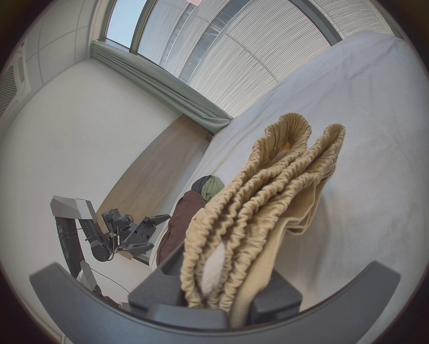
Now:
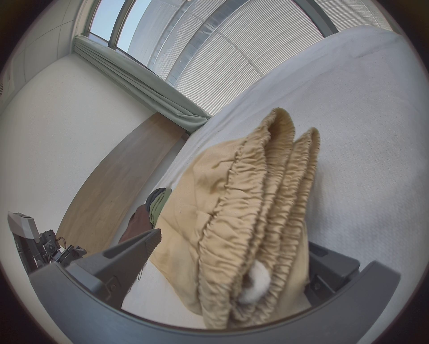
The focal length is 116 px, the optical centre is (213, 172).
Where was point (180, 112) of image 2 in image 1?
[205, 115]
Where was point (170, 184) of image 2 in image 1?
[212, 172]
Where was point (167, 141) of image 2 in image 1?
[194, 140]
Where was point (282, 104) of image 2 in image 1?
[301, 114]
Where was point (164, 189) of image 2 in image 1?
[210, 176]
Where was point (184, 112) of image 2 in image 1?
[209, 115]
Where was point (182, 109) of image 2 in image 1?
[206, 112]
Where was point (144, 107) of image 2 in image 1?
[169, 110]
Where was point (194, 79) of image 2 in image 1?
[217, 85]
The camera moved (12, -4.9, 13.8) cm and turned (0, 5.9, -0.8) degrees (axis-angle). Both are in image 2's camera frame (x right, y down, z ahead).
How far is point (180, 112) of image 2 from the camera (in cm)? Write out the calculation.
In image 1: (205, 115)
Lens distortion: too large to triangulate
Depth by eye ~ 102.0 cm
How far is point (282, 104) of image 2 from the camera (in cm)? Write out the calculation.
In image 1: (301, 114)
Lens distortion: too large to triangulate
Depth by eye ~ 19.5 cm
